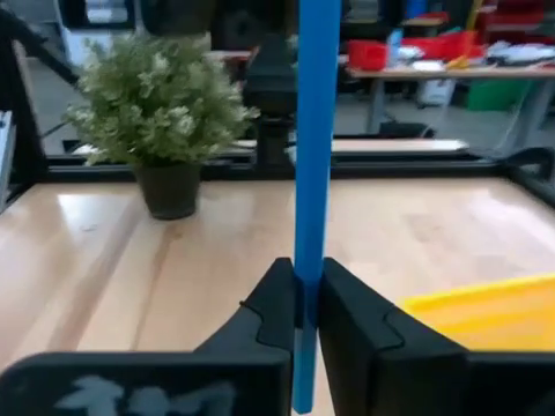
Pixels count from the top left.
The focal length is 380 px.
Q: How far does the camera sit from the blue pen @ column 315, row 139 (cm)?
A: 7.6cm.
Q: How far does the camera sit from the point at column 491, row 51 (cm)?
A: 240.5cm.
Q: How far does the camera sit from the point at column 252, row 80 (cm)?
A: 49.6cm.
